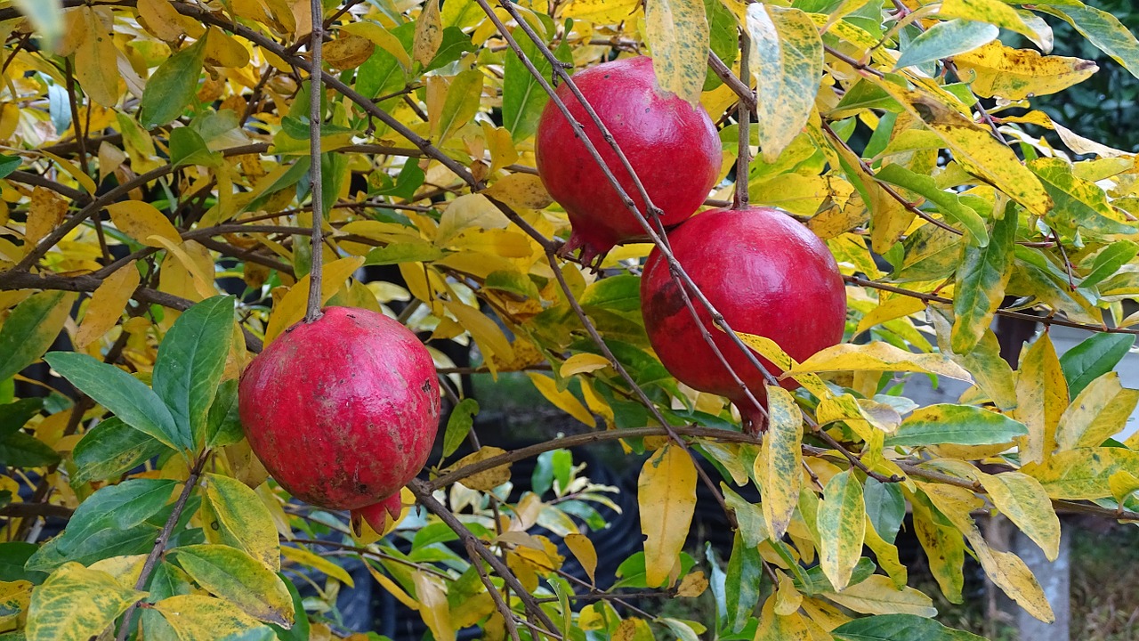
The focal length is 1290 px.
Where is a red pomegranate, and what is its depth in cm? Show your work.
Position in the image: (343, 409)
Edge pixels: (325, 309), (375, 528)
Span in pixels = sqrt((375 - 325)^2 + (528 - 309)^2) = 225 px
Actual span: about 9.3 cm
Depth = focal length * actual span / span in pixels = 1290 * 9.3 / 225 = 53.3 cm
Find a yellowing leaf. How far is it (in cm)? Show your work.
Position in the image: (780, 461)
Edge pixels: (777, 539), (784, 389)
Span in pixels = sqrt((784 - 777)^2 + (539 - 389)^2) = 150 px
Actual span: about 5.9 cm
Depth = focal length * actual span / span in pixels = 1290 * 5.9 / 150 = 50.7 cm
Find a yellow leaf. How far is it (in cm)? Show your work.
Position in the image: (879, 361)
Edge pixels: (793, 368), (971, 377)
Span in pixels = sqrt((971 - 793)^2 + (377 - 368)^2) = 178 px
Actual span: about 7.1 cm
Depth = focal length * actual span / span in pixels = 1290 * 7.1 / 178 = 51.5 cm
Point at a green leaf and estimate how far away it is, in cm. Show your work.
Position in the image: (194, 364)
Edge pixels: (183, 442), (210, 298)
Span in pixels = sqrt((210 - 183)^2 + (442 - 298)^2) = 147 px
Actual span: about 6.5 cm
Depth = focal length * actual span / span in pixels = 1290 * 6.5 / 147 = 57.0 cm
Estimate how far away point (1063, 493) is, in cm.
60.2
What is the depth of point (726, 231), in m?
0.591
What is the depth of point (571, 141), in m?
0.599
